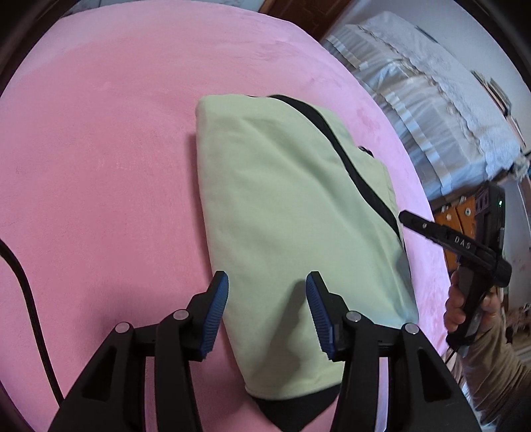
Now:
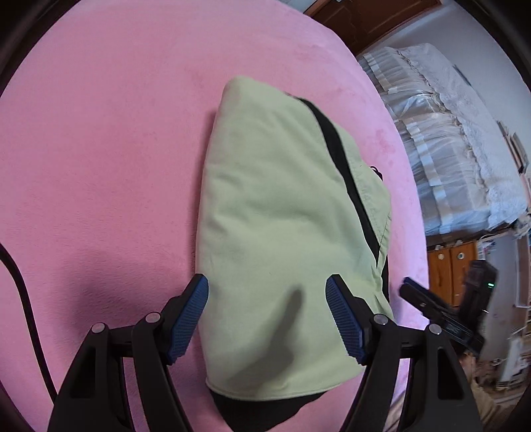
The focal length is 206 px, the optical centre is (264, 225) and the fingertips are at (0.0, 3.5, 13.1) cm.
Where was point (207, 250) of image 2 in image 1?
[220, 255]
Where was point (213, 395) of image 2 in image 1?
[254, 400]
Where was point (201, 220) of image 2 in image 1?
[206, 233]
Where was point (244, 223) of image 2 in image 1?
[249, 227]
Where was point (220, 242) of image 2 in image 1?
[230, 247]
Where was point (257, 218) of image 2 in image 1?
[261, 218]
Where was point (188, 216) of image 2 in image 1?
[192, 232]
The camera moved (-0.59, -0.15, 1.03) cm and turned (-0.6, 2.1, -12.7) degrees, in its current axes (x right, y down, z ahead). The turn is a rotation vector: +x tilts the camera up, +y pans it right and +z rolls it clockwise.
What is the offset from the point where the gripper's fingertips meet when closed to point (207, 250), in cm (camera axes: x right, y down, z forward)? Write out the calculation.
Same point in image 1: (220, 255)
Lens distortion: small
Without the rotation = (220, 255) rotated by (0.6, -2.1, 12.7) degrees = (207, 242)
Shift in y = 242 - 250 = -8 px, too small to triangulate
Depth by eye ≈ 13.9 cm
Right of the camera ≈ -4.0 cm
Down from the camera ≈ 1.8 cm
From the fingertips = (right, down, depth) - fingertips = (-4.0, 1.8, 13.9) - (0.0, 3.5, 13.1) = (-4.0, -1.7, 0.8) cm
Between the fingers? maybe
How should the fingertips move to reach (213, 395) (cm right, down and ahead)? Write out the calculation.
Same point in image 1: (254, 400)
Lens distortion: too large to triangulate
Depth by eye ≈ 13.4 cm
Right of the camera ≈ -4.6 cm
Down from the camera ≈ 15.4 cm
From the fingertips = (right, down, depth) - fingertips = (-4.6, 15.4, 13.4) - (0.0, 3.5, 13.1) = (-4.6, 11.9, 0.3) cm
Between the fingers? no
